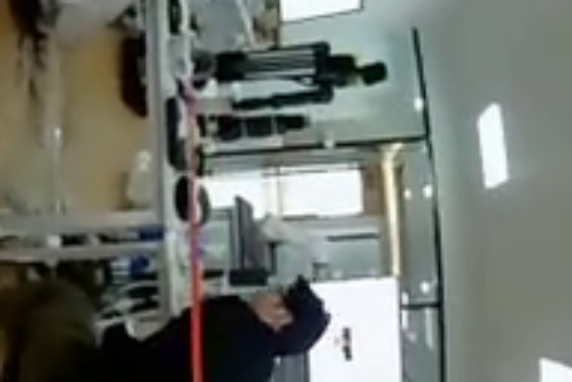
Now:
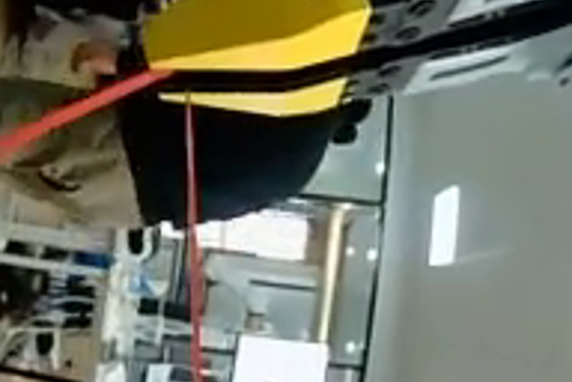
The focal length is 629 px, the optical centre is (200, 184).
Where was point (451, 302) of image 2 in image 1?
[511, 220]
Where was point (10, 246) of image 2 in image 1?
[65, 241]
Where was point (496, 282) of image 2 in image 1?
[548, 191]
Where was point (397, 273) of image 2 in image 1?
[456, 205]
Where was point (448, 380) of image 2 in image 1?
[524, 298]
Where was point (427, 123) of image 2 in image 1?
[455, 48]
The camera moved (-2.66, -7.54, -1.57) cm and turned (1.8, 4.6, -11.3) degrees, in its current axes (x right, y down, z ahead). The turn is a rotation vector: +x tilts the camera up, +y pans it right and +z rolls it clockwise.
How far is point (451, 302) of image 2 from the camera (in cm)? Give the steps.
Same point in image 1: (511, 220)
Lens distortion: too large to triangulate
Depth by eye ~ 427.8 cm
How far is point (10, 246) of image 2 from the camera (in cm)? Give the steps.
Same point in image 1: (65, 241)
Lens distortion: too large to triangulate
Depth by eye ~ 271.3 cm
